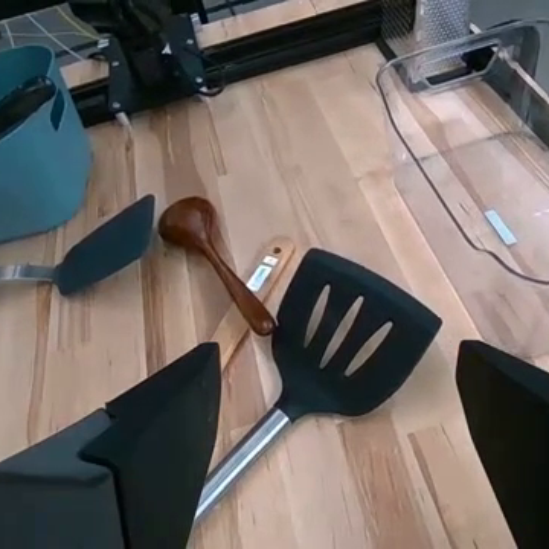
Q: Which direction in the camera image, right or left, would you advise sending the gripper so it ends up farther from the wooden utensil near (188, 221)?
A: right
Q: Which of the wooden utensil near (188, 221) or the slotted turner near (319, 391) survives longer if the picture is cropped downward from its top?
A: the slotted turner
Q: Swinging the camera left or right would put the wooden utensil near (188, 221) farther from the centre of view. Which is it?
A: right
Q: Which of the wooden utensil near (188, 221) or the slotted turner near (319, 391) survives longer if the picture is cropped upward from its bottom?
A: the wooden utensil
